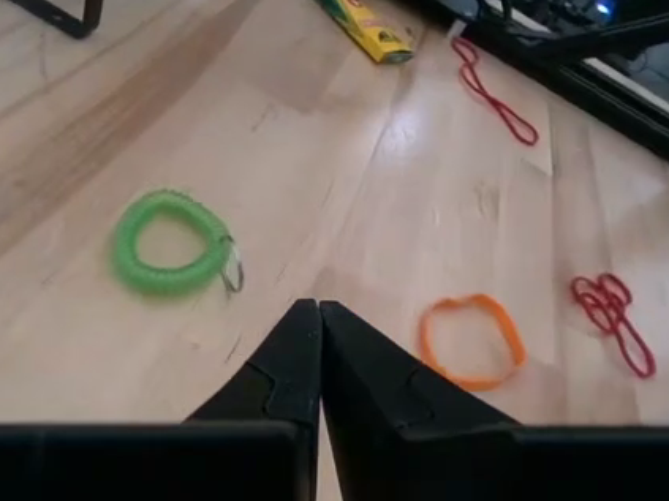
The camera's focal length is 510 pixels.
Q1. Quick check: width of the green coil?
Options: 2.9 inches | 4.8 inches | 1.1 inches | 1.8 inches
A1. 1.8 inches

